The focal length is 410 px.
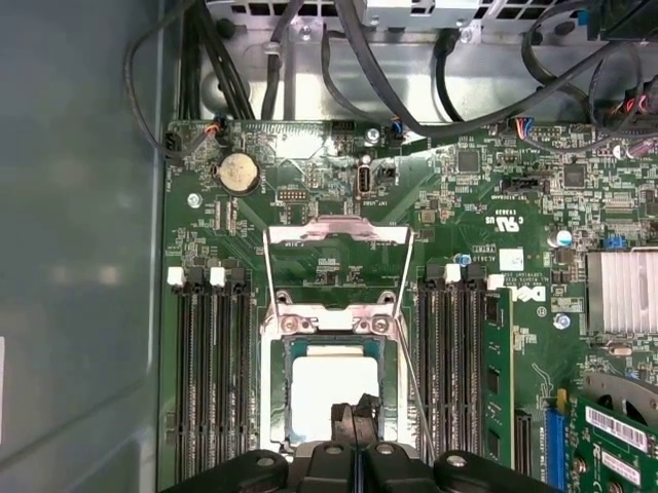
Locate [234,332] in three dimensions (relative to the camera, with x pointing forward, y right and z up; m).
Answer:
(0.211, -0.048, -0.042)

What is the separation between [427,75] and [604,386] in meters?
0.18

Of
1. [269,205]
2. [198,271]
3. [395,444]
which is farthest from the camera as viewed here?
[269,205]

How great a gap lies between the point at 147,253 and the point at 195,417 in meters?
0.09

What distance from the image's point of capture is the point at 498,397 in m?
0.19

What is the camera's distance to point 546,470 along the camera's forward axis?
21.0 centimetres

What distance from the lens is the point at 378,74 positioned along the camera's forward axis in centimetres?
16.6

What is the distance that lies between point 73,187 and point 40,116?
26 mm

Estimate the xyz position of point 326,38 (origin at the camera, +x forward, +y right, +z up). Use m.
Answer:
(0.176, -0.001, 0.093)

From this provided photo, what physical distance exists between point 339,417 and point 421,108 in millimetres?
176

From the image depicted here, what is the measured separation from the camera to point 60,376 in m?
0.14

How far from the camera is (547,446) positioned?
8.31 inches

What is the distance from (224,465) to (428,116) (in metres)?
0.21

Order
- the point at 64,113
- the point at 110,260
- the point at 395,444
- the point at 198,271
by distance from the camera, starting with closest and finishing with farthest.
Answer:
the point at 395,444 < the point at 64,113 < the point at 110,260 < the point at 198,271

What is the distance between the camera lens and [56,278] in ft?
0.43

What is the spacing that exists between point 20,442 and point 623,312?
0.842 feet

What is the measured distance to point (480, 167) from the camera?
8.67 inches

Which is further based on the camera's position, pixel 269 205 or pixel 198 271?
pixel 269 205

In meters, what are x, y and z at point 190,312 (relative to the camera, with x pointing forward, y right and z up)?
(0.209, -0.070, -0.031)

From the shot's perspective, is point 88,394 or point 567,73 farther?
point 567,73

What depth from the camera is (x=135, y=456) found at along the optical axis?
0.19 m

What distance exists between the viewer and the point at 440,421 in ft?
0.69

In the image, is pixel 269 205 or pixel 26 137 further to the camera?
pixel 269 205
